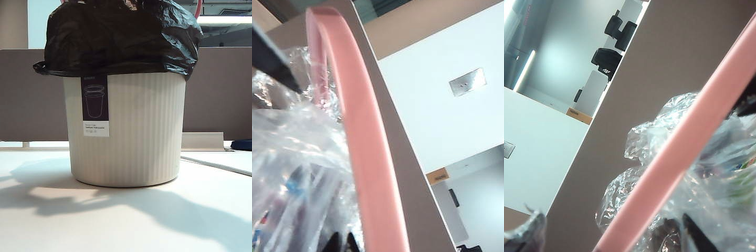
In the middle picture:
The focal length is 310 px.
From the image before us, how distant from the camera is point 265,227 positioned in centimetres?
15.8

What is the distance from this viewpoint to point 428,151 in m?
2.14

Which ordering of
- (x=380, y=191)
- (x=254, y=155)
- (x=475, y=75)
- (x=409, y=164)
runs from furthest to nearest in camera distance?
(x=475, y=75)
(x=409, y=164)
(x=254, y=155)
(x=380, y=191)

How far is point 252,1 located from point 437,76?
7.037 ft

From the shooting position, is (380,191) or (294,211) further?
(294,211)

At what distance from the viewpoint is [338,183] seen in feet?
0.56

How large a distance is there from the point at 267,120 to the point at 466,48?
73.86 inches

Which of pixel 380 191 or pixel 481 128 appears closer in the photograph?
pixel 380 191

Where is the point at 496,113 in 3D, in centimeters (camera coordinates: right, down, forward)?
(78.3, -8.1, 206.2)

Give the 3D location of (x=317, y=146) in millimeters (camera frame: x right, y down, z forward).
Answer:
(-29, 10, 145)

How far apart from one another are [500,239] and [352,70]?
5.56 m

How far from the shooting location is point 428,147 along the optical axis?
2127 millimetres

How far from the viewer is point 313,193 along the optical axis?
170mm

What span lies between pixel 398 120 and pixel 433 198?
160mm

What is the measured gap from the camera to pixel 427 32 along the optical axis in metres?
1.87

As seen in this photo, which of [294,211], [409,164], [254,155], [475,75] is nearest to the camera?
[254,155]

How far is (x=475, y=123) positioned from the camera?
81.84 inches

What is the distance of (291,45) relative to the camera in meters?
0.70

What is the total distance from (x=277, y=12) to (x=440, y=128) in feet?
8.39

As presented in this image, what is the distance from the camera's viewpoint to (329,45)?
0.11 meters

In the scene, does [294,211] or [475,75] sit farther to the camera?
[475,75]

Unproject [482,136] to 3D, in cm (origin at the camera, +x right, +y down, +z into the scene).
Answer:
(70.9, 6.9, 212.2)

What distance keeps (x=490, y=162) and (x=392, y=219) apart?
256.69 inches
